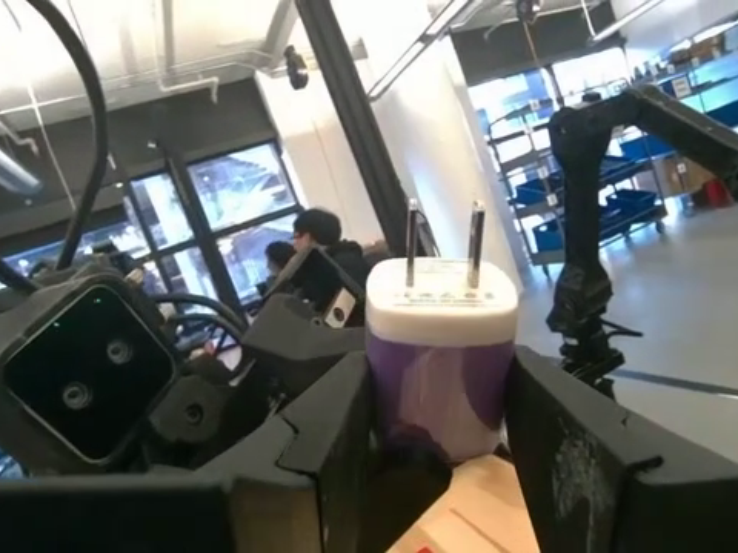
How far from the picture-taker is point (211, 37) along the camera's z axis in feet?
12.827

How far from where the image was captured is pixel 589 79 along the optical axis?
487.3 cm

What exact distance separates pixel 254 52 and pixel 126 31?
41.01 inches

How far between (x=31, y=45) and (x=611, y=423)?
173.97 inches

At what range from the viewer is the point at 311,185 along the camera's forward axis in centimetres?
438.0

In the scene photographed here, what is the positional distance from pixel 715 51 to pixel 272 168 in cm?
422.4

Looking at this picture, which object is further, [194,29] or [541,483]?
[194,29]

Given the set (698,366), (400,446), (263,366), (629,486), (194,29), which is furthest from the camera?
(194,29)

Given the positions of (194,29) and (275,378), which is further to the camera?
(194,29)

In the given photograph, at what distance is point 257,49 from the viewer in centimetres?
428.5

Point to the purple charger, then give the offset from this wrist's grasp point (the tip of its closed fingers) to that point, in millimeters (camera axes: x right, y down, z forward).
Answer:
(437, 346), offset (-3, -7, -16)

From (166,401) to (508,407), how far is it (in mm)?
116

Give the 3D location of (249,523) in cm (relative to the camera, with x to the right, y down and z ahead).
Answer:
(-0.9, 2.0, 4.0)

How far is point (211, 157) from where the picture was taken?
4.399 meters

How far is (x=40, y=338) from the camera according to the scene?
0.498 feet

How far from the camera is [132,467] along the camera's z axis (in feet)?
0.532

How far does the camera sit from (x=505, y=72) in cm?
483.5

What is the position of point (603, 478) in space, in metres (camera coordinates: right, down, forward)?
(0.030, 0.026, 0.062)
